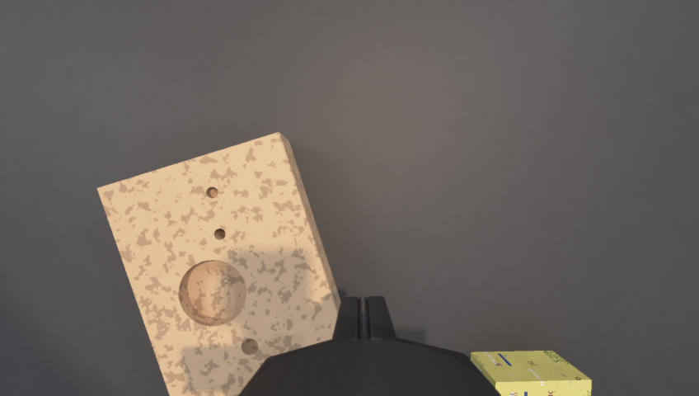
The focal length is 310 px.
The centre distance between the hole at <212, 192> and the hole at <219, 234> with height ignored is 1.9 cm.
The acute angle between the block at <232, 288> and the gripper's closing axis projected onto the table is 75°.
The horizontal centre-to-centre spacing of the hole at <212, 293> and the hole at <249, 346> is 3.0 cm.
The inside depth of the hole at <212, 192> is 0.5 cm.
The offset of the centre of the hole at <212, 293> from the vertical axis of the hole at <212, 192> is 4.6 cm.
